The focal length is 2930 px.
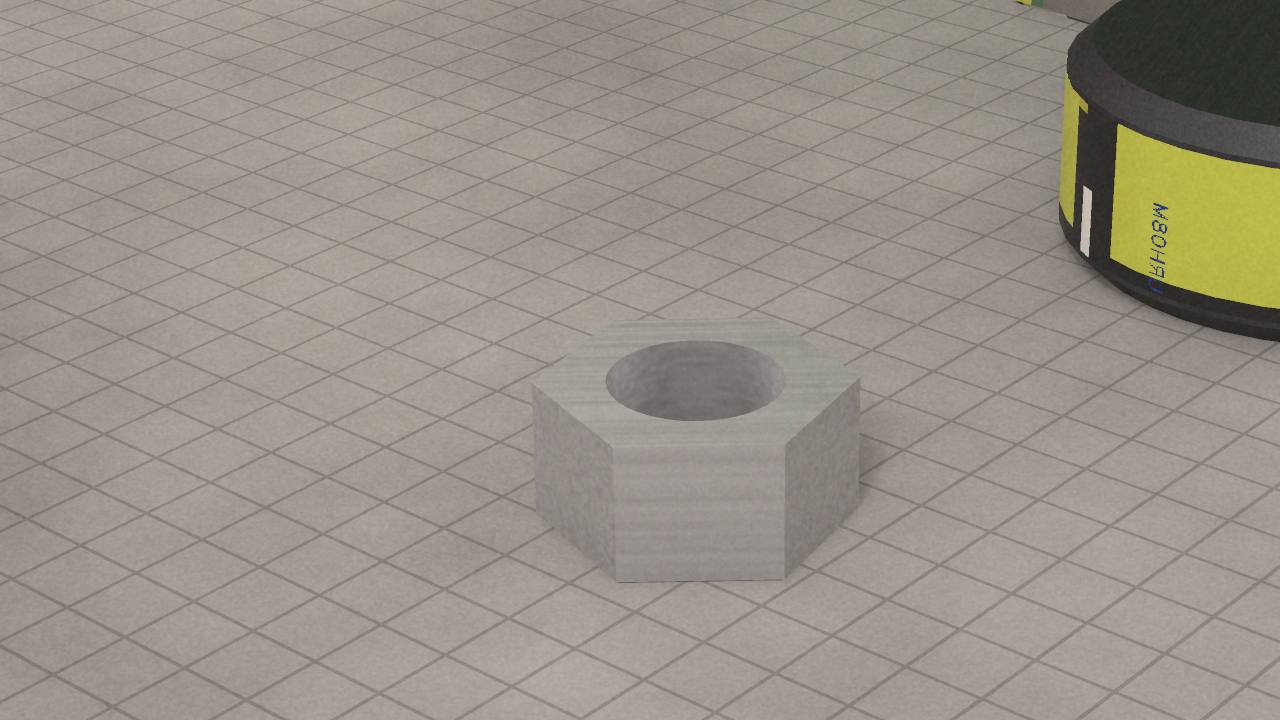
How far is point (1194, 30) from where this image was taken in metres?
0.473

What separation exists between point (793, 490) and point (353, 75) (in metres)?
0.206

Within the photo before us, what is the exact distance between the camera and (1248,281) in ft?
1.452

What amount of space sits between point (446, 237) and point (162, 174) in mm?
60

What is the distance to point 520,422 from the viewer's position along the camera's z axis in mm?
429

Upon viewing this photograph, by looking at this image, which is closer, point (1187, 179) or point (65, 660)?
point (65, 660)

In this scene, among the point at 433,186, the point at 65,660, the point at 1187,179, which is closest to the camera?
the point at 65,660

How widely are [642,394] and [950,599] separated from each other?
0.054 m

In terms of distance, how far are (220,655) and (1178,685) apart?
0.120 m

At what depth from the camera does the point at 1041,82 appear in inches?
21.69

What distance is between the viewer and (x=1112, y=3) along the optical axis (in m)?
0.572

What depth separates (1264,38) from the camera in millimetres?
469

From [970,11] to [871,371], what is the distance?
0.540 feet

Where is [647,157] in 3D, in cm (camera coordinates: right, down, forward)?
(0.1, -3.6, 52.1)

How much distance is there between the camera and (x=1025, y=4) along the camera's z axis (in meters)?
0.589

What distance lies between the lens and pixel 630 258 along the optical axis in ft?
1.580

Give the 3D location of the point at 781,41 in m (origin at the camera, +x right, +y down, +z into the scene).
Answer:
(0.028, -0.062, 0.574)

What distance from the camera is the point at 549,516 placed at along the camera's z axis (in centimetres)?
40.1

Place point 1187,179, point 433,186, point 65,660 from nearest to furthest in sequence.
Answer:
point 65,660 → point 1187,179 → point 433,186

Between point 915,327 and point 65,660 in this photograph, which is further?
point 915,327

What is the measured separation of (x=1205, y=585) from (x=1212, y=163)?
0.265ft

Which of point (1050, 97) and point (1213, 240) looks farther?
point (1050, 97)

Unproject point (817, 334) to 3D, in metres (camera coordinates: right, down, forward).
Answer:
(0.028, -0.004, 0.454)
